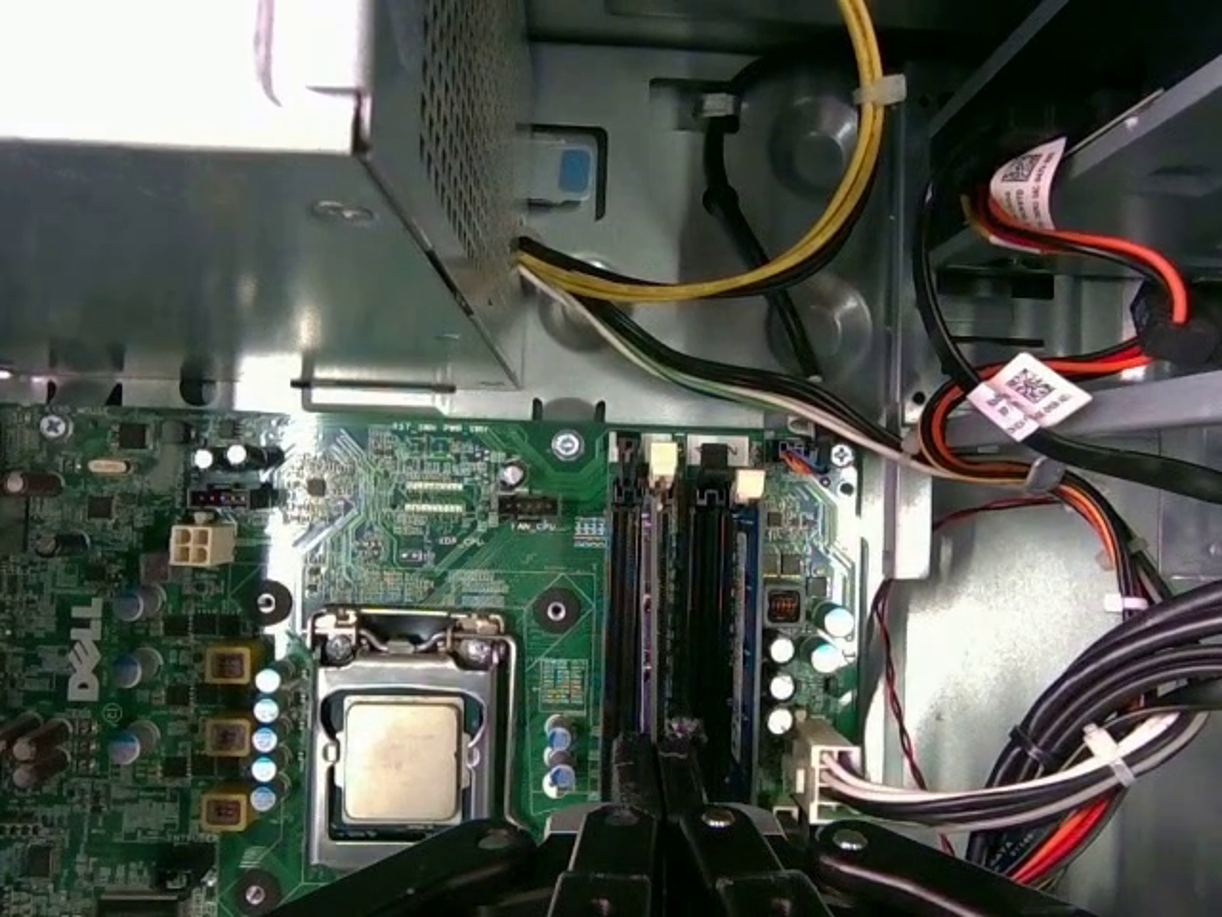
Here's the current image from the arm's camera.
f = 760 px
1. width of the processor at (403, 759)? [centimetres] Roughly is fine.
about 3 centimetres
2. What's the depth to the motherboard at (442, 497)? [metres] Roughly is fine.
about 0.20 metres
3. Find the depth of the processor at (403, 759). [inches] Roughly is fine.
about 8 inches
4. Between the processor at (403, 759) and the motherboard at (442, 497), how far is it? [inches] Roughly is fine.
about 3 inches
